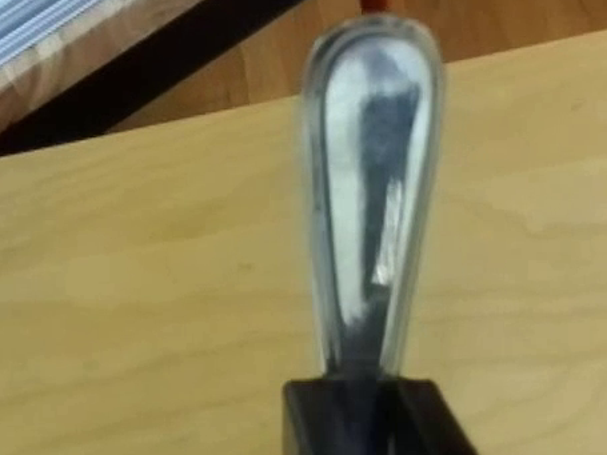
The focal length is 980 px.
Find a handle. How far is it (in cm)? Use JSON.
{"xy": [375, 182], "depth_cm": 16.0}
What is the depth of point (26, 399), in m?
0.418
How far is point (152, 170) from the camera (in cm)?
44.6
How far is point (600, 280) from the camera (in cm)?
39.1
